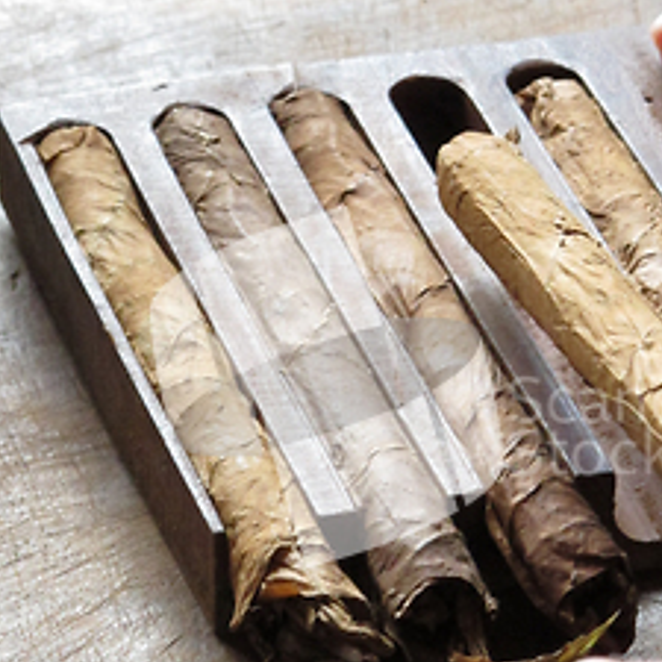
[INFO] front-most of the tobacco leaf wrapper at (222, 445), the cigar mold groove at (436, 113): the tobacco leaf wrapper
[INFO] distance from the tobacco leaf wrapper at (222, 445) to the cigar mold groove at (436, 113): 11.9 centimetres
